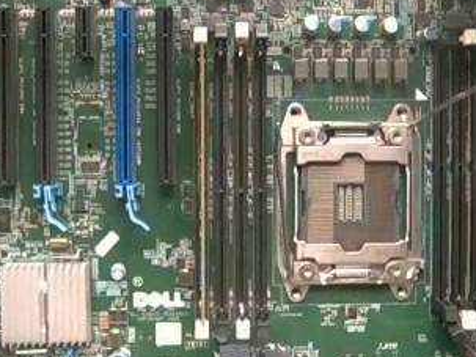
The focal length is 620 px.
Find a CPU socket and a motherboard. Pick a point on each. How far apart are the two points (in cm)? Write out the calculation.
CPU socket: pixel (351, 175), depth ≈ 32.5 cm
Motherboard: pixel (253, 147), depth ≈ 32.4 cm
Gap across the image ≈ 5.3 cm
Depth gap = 32.5 − 32.4 = 0.1 cm
Straight-line distance = √(gap across the image² + depth gap²) = √(5.3² + 0.1²) = 5.3 cm
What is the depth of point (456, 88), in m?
0.325
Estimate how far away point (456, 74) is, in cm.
32.5
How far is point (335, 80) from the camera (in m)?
0.326
